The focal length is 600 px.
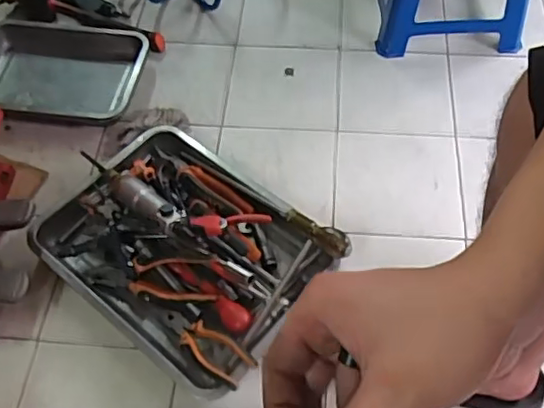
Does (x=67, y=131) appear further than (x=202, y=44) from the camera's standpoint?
No

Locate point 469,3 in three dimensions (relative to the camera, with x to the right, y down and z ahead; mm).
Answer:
(421, -427, 1267)

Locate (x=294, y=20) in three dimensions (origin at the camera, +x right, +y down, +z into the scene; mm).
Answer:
(46, -371, 1211)

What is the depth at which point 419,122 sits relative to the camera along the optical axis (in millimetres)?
1137

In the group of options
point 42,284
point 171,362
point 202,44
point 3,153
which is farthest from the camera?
point 202,44

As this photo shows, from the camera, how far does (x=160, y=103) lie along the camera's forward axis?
1.071 meters

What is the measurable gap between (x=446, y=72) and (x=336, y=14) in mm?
258

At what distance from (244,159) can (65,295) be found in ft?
1.149

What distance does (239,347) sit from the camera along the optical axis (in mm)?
778

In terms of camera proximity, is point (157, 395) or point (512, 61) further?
point (512, 61)

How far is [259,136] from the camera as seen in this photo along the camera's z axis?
1034 mm

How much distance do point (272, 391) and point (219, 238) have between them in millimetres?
568

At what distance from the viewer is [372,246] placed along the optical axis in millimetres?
912

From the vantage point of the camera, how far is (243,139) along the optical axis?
1036 mm

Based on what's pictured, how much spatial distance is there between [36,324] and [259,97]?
53.5 centimetres

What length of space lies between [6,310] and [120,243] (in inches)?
7.19

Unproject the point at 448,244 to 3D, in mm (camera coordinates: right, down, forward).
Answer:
(270, 62, 915)

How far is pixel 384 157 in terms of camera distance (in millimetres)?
999

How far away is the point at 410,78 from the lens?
1.139 metres

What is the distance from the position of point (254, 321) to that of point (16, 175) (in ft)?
1.588

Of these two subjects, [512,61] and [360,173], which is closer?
[360,173]

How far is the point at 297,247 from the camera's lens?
2.999 feet

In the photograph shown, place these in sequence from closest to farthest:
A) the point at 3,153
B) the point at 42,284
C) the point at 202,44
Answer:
the point at 42,284
the point at 3,153
the point at 202,44
